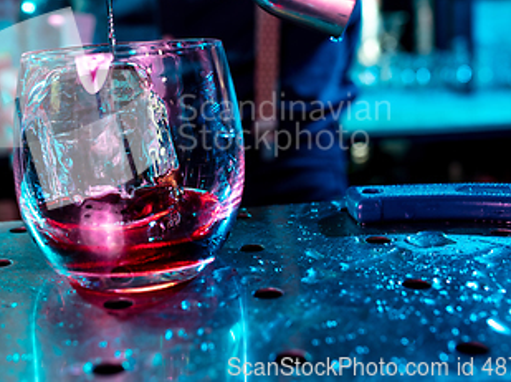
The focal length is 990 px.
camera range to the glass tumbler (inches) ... 13.1
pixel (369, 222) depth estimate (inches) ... 16.0
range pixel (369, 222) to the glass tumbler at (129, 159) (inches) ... 4.9
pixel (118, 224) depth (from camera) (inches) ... 13.0
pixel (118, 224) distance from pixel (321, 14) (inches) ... 4.1
